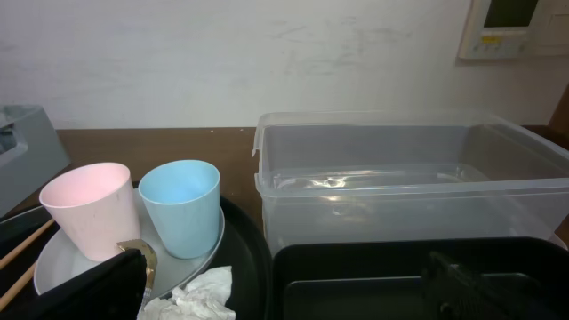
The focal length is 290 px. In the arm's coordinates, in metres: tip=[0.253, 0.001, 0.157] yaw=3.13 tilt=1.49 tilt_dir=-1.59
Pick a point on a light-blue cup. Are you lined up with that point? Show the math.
Light-blue cup: at (179, 187)
Going straight down, the gripper lands: below the image
Offset right in the image ≈ -0.116 m
Offset up in the image ≈ 0.198 m
Image right, in the arm's axes = (cos(yaw), sin(yaw)) = (cos(3.13), sin(3.13)) = (-1.000, 0.012)
Image up, in the arm's axes = (-sin(yaw), cos(yaw)) = (-0.012, -1.000)
Move = offset right × image right + offset up × image up = -0.116 × (-1.000, 0.012) + 0.198 × (-0.012, -1.000) = (0.114, -0.199) m
Goal = tip + move = (0.253, 0.001) + (0.114, -0.199) = (0.367, -0.198) m
Length of the move = √(0.114² + (-0.199)²) = 0.229 m
Lined up (within 0.02 m)? 0.229 ≥ 0.02, so no
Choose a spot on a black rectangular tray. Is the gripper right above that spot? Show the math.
Black rectangular tray: at (344, 281)
Going straight down, the gripper lands: below the image
Offset right in the image ≈ 0.060 m
Offset up in the image ≈ 0.125 m
Image right, in the arm's axes = (cos(yaw), sin(yaw)) = (cos(3.13), sin(3.13)) = (-1.000, 0.012)
Image up, in the arm's axes = (-sin(yaw), cos(yaw)) = (-0.012, -1.000)
Move = offset right × image right + offset up × image up = 0.060 × (-1.000, 0.012) + 0.125 × (-0.012, -1.000) = (-0.061, -0.124) m
Goal = tip + move = (0.253, 0.001) + (-0.061, -0.124) = (0.192, -0.123) m
Length of the move = √((-0.061)² + (-0.124)²) = 0.138 m
Lined up (within 0.02 m)? 0.138 ≥ 0.02, so no
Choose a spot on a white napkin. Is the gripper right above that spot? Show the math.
White napkin: at (196, 302)
Going straight down, the gripper lands: below the image
Offset right in the image ≈ -0.071 m
Offset up in the image ≈ 0.080 m
Image right, in the arm's axes = (cos(yaw), sin(yaw)) = (cos(3.13), sin(3.13)) = (-1.000, 0.012)
Image up, in the arm's axes = (-sin(yaw), cos(yaw)) = (-0.012, -1.000)
Move = offset right × image right + offset up × image up = -0.071 × (-1.000, 0.012) + 0.080 × (-0.012, -1.000) = (0.070, -0.081) m
Goal = tip + move = (0.253, 0.001) + (0.070, -0.081) = (0.323, -0.080) m
Length of the move = √(0.070² + (-0.081)²) = 0.107 m
Lined up (within 0.02 m)? 0.107 ≥ 0.02, so no
